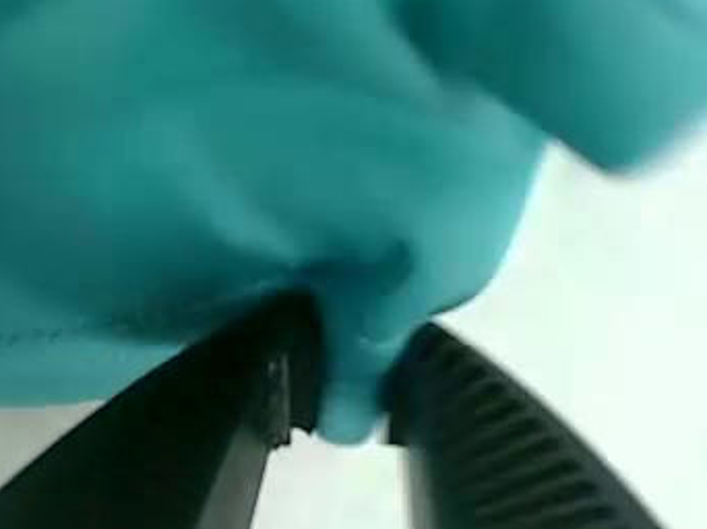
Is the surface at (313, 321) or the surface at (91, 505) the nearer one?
surface at (91, 505)
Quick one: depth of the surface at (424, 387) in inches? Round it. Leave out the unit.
5
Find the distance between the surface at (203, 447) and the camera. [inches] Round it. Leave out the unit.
4
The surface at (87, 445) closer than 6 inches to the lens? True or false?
True.
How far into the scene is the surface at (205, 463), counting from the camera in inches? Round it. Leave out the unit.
4
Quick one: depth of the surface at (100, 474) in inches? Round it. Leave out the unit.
4
